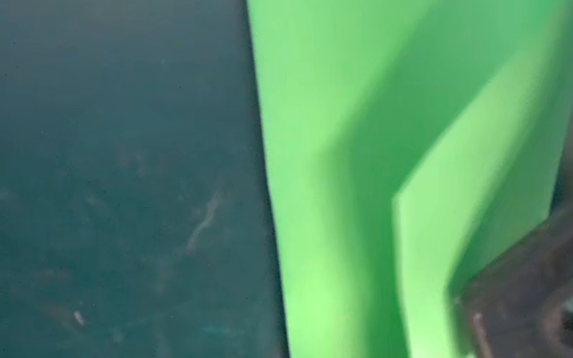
Input: How far back from the lens is the spot at x=57, y=253?
Output: It's about 3.9 inches away.
Input: How far off is the spot at x=263, y=171 from whoever took this picture?
Output: Roughly 4.1 inches.
Input: If I'm looking through this camera, how far away is the spot at x=271, y=204?
Output: 4.0 inches or so.
Input: Give me the depth of the spot at x=235, y=208.
Output: 4.0 inches from the camera.
Input: Estimate the camera's range to the spot at x=572, y=179.
Output: Its depth is about 4.2 inches.
Input: How far apart are the spot at x=235, y=208 and the spot at x=572, y=179 in real space, point to point?
Output: About 3.1 inches apart.
Input: distance from the spot at x=171, y=47 to the spot at x=271, y=204?
Output: About 1.4 inches apart.
Input: How far into the scene is the spot at x=171, y=47, counting from the camera?
Output: That's 4.3 inches.
